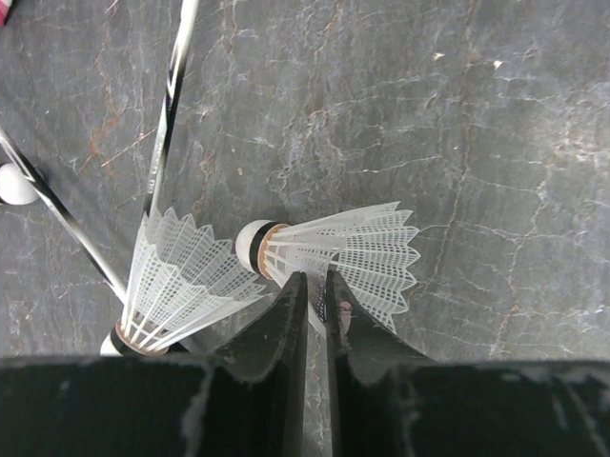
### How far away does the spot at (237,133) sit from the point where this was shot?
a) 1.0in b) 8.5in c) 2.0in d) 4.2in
b) 8.5in

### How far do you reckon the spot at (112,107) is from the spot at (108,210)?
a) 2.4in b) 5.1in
a) 2.4in

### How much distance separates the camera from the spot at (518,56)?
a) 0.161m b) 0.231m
a) 0.161m

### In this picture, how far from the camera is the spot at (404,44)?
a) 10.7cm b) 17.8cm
b) 17.8cm

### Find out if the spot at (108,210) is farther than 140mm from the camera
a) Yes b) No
a) Yes

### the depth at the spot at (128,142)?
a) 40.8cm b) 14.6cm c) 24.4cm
c) 24.4cm

